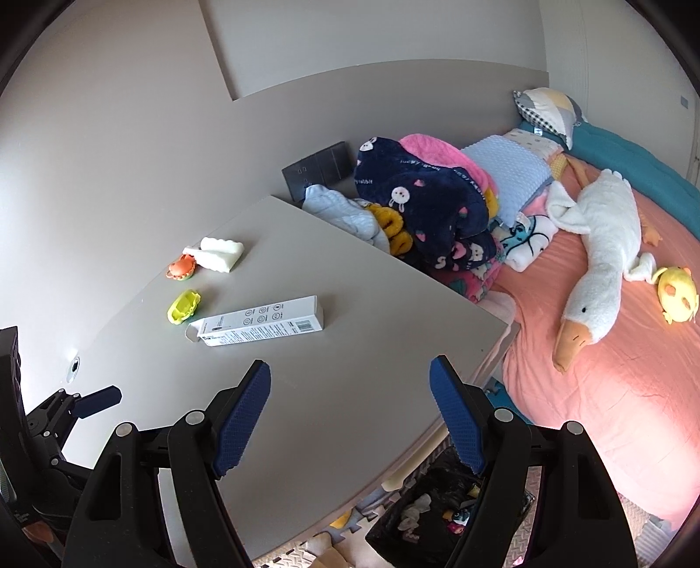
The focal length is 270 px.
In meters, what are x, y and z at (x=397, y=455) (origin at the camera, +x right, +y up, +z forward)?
(0.037, -0.125, 0.179)

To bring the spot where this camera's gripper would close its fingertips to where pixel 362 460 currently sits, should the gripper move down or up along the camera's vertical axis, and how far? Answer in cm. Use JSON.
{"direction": "down", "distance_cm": 9.4}

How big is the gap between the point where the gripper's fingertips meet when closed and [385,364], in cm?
11.1

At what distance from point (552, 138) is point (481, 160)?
90.5 centimetres

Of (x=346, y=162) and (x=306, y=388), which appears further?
(x=346, y=162)

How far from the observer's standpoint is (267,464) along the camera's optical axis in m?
0.190

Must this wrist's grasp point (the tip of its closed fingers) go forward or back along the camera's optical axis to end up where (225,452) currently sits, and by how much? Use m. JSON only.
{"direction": "back", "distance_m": 0.062}

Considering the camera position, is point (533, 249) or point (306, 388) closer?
point (306, 388)

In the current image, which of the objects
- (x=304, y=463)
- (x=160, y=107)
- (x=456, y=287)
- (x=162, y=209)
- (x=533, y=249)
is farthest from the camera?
(x=533, y=249)

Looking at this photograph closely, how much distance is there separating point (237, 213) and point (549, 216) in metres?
0.811

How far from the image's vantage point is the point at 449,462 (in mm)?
575

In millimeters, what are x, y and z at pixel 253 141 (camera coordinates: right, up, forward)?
(-186, 293, 435)

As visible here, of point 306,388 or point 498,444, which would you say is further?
point 306,388

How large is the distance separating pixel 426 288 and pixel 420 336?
0.191 ft

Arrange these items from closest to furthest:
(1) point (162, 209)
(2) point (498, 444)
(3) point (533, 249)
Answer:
1. (2) point (498, 444)
2. (1) point (162, 209)
3. (3) point (533, 249)

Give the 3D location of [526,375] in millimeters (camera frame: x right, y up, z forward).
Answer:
(475, -221, 586)

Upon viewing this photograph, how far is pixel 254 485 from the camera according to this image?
0.177 metres

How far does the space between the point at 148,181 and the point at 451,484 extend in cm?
108.1

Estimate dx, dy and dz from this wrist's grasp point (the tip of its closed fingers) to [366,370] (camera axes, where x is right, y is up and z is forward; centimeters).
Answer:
(1.4, -3.2, 10.3)

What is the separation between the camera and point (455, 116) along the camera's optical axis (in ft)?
2.486

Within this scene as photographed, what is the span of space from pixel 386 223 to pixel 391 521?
712mm

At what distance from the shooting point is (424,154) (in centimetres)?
49.4

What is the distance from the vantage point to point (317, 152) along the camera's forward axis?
53.4 centimetres

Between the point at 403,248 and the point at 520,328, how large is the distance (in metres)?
0.359

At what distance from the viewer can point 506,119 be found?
1.007 m

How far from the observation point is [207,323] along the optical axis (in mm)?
274

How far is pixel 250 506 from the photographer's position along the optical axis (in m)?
0.164
